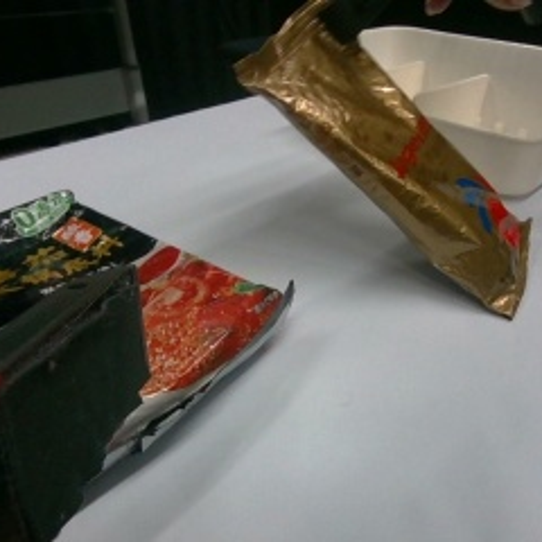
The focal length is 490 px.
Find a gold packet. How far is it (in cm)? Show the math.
Location: (315, 73)
Edge pixels: (277, 34), (519, 300)
Span in the image = sqrt((519 - 277)^2 + (300 - 34)^2) = 360 px
Physical span ≈ 19.3 cm
Depth = focal length * physical span / span in the image = 490 * 19.3 / 360 = 26.3 cm
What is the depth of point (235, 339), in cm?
20.7
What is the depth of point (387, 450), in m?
0.199
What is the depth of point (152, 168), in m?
0.427
